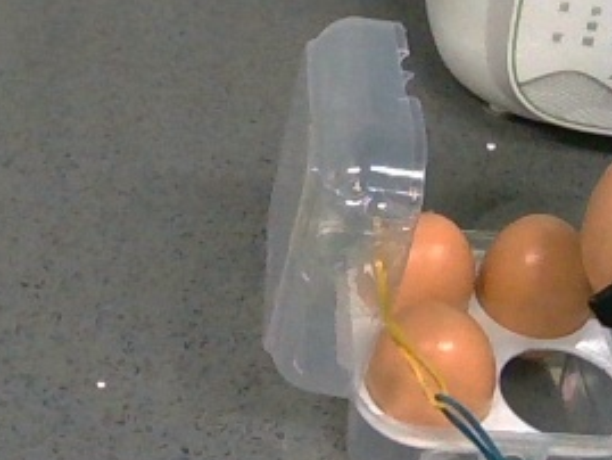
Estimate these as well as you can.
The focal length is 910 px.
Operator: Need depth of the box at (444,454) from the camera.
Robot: around 29.8 cm
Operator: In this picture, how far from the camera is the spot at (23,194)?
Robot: around 42.8 cm
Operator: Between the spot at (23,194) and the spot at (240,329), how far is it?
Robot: around 13.5 cm
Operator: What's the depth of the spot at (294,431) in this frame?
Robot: around 33.2 cm
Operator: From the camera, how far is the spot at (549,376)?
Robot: around 32.5 cm
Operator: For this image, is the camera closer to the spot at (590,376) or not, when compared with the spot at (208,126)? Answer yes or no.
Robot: yes
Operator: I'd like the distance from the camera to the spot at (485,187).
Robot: around 47.0 cm
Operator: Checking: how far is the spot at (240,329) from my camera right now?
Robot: around 36.9 cm
